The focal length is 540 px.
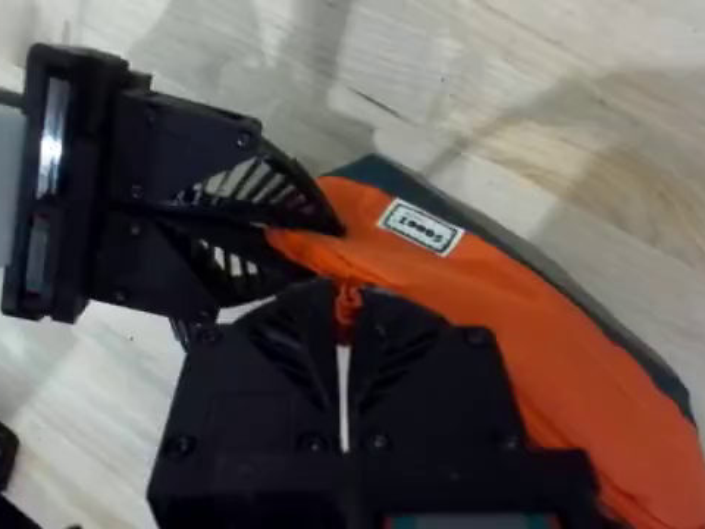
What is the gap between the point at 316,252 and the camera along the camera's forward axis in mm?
222

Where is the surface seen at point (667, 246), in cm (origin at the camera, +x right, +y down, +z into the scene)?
(15.0, -0.9, 26.0)

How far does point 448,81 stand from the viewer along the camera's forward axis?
0.906 feet

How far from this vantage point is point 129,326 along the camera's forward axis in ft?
1.255

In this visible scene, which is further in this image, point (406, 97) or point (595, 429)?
point (406, 97)

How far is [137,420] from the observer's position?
400 millimetres

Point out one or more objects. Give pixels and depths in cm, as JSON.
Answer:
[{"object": "small white label", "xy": [420, 228], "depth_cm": 25.0}]

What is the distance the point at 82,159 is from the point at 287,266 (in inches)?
3.56

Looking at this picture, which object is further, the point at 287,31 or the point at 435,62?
the point at 287,31

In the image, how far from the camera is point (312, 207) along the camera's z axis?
9.19 inches

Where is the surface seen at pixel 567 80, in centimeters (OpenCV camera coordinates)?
(10.3, -8.8, 25.8)

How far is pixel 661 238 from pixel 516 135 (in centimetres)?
8.4

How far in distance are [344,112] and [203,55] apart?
0.097m

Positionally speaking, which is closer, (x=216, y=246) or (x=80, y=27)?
(x=216, y=246)

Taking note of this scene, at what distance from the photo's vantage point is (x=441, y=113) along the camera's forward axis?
11.05 inches

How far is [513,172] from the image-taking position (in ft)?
0.904

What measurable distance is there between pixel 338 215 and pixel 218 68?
0.446ft

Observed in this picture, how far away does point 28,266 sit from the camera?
191 mm
